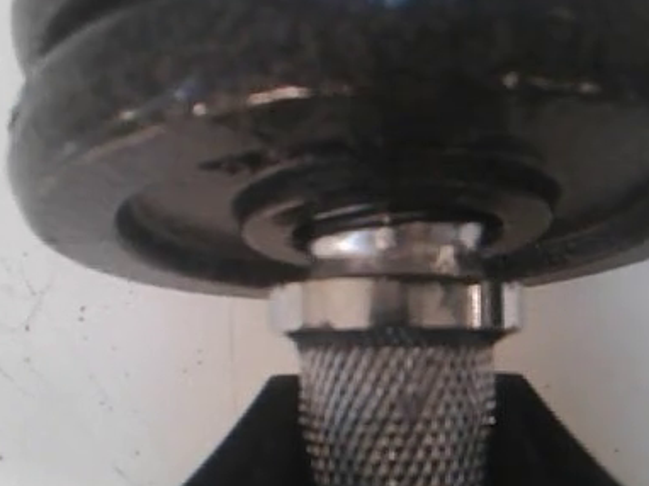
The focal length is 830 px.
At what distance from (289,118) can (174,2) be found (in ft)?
0.041

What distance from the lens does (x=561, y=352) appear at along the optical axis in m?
0.152

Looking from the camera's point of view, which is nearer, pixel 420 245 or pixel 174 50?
pixel 174 50

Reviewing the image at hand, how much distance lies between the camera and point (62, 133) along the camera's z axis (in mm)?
70

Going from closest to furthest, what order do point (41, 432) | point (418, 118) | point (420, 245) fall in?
point (418, 118)
point (420, 245)
point (41, 432)

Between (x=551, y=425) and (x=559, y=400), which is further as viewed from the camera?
(x=559, y=400)

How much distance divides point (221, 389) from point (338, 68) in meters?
0.095

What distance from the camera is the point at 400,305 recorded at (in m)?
0.084

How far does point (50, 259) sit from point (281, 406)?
0.058 metres

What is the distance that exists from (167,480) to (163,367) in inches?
0.71

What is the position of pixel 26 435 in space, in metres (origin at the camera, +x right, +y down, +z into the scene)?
(-0.048, 0.031, 0.141)

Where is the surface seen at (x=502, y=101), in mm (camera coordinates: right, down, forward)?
(13, -10, 58)

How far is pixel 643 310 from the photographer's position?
0.502 feet

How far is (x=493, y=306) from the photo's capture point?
0.285ft

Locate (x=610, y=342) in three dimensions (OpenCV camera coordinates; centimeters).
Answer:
(5.3, 1.8, 15.2)

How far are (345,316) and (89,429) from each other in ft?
0.236

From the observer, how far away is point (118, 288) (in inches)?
5.62

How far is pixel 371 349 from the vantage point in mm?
87

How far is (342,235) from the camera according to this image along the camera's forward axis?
0.084 meters

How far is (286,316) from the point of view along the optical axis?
9.1 centimetres

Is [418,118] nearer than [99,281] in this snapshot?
Yes

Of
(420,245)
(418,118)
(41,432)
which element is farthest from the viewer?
(41,432)
